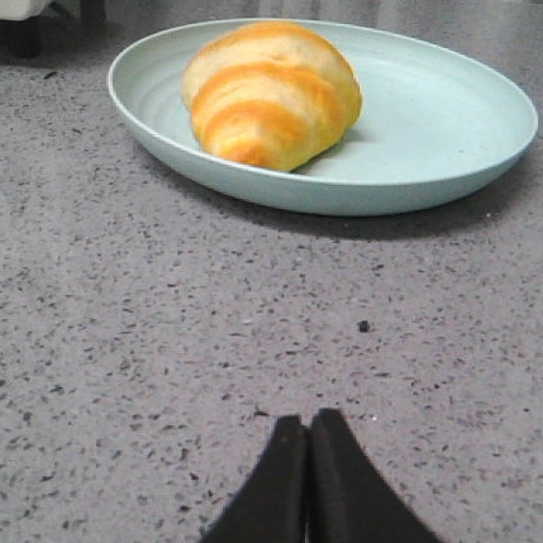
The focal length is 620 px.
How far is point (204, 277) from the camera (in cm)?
21.3
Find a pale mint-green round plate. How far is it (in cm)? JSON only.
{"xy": [444, 123], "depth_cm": 33.1}
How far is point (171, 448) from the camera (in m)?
0.157
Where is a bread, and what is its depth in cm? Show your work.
Position in the image: (271, 94)
Edges: (194, 134), (344, 59)
Apparent size = sqrt((344 - 194)^2 + (134 - 59)^2) = 168 px
True size: about 7.6 cm
Distance = focal length * true size / apparent size = 620 * 7.6 / 168 = 28.0 cm
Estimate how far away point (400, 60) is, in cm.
36.8
